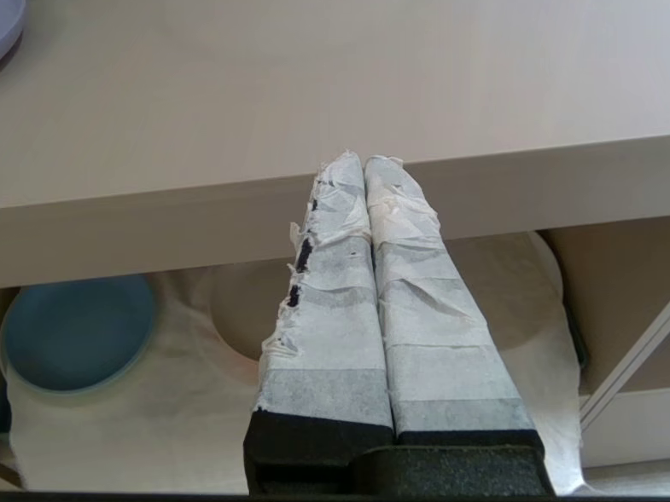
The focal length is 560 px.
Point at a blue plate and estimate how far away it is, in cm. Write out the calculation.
Pixel: (78, 323)
Opposite edges: (0, 344), (152, 328)
Apparent size = √((152 - 0)² + (344 - 328)²) = 153 px
Real size ≈ 19.7 cm
Distance = focal length × real size / apparent size = 560 × 19.7 / 153 = 72.1 cm
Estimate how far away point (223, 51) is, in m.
0.429
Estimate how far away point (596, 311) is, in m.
0.688
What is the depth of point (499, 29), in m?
0.430
